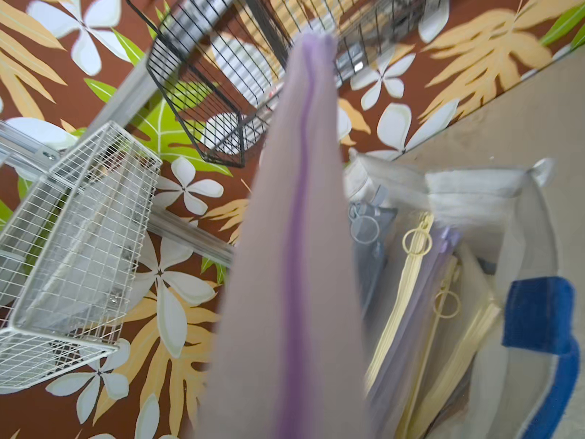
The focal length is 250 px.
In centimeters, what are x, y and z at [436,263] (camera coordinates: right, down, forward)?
(13.0, 3.7, 22.6)

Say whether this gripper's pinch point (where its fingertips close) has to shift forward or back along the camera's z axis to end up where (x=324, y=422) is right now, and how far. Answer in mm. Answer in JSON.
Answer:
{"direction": "back", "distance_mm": 35}

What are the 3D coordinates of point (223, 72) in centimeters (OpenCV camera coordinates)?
(-9.8, -19.3, 34.2)

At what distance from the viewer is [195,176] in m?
0.471

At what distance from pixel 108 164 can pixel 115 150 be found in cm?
2.9

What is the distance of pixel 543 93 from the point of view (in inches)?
15.42

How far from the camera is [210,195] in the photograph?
0.512m

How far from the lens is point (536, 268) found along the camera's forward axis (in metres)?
0.148

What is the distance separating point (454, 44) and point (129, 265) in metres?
0.527

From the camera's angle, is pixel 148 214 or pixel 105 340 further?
pixel 148 214

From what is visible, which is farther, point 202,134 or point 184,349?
point 184,349

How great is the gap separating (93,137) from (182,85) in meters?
0.142

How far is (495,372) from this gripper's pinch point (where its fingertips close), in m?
0.143

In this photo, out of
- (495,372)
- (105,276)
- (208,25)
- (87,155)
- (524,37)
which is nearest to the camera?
(495,372)

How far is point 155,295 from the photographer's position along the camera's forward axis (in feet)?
1.493

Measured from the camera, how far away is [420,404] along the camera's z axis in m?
0.212

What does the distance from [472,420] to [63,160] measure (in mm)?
528

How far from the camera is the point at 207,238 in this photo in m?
0.595

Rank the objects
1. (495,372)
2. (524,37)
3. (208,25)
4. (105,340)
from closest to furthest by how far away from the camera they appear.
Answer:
(495,372) → (105,340) → (208,25) → (524,37)

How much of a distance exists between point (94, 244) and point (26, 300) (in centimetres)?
8.3

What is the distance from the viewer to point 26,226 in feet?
1.048

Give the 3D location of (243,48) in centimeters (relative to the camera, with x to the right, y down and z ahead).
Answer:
(-6.6, -21.4, 32.5)

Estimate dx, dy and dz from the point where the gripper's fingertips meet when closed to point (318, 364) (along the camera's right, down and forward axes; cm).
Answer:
(1.3, 1.1, 1.4)

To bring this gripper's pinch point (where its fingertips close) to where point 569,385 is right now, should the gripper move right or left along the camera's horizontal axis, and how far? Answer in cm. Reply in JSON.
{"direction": "right", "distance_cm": 13.4}

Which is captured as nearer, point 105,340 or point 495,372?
point 495,372

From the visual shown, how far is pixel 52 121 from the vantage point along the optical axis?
35.2 cm

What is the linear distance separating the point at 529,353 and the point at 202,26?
1.271 ft
